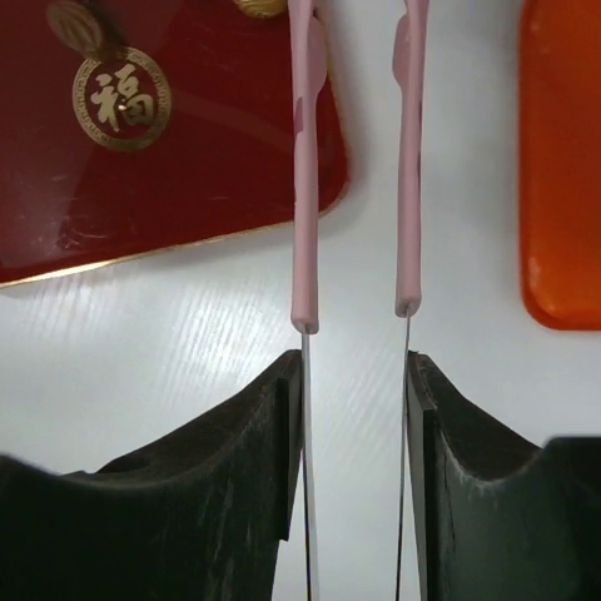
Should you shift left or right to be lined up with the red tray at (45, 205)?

left

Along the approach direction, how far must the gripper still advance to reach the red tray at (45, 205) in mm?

approximately 157 millimetres

